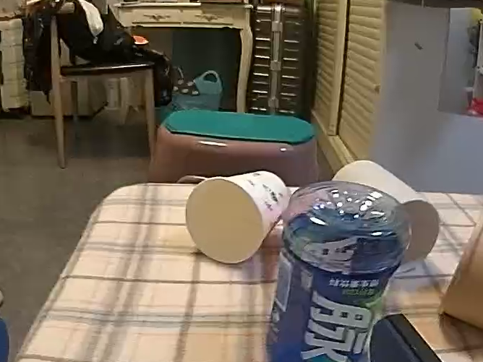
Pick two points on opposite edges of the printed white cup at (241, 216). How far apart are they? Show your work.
Physical size: about 7.1 cm
Edges: (197, 184), (268, 235)
Size in the image = sqrt((268 - 197)^2 + (235 - 184)^2) = 87 px
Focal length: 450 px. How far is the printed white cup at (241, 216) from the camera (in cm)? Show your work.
Distance = focal length * physical size / size in the image = 450 * 7.1 / 87 = 36.7 cm
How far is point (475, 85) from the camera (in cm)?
273.7
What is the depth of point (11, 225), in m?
1.439
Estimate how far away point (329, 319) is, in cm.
21.7
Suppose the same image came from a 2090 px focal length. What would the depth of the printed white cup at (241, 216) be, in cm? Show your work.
Distance = focal length * physical size / size in the image = 2090 * 7.1 / 87 = 170.6 cm
